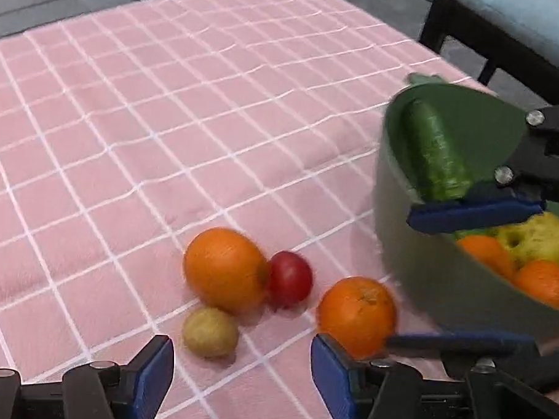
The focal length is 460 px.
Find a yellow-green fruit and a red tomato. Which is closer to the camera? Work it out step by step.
Yellow-green fruit: pixel (209, 331), depth ≈ 21.7 cm
Red tomato: pixel (291, 276), depth ≈ 24.5 cm
Compare the depths: 21.7 < 24.5
Closer to the camera: yellow-green fruit
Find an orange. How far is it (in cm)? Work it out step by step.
Pixel: (226, 270)
Opposite edges: (184, 256), (267, 282)
Size in pixels = √((267 - 184)² + (282 - 256)²) = 87 px
Actual size ≈ 4.4 cm
Depth = focal length × actual size / size in pixels = 460 × 4.4 / 87 = 23.3 cm
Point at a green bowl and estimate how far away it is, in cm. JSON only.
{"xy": [438, 276], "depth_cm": 21.9}
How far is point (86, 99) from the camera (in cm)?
36.1
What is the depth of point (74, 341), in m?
0.225
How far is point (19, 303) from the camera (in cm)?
23.3
